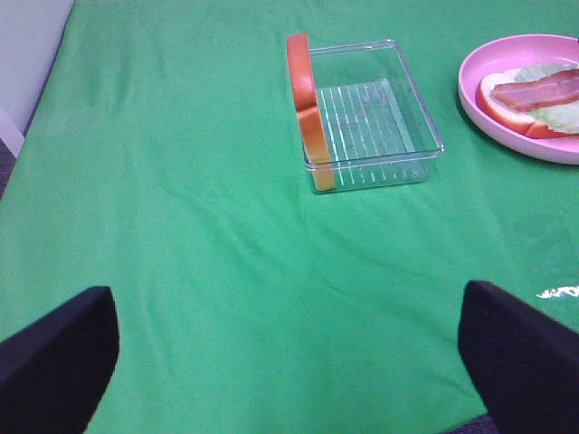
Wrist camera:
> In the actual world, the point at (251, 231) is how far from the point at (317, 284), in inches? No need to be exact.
approx. 3in
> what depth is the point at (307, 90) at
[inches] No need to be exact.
approx. 15in
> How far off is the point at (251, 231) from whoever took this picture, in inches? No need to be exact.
approx. 17in
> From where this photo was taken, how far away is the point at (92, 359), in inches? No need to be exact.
approx. 4in
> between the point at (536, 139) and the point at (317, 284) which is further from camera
the point at (536, 139)
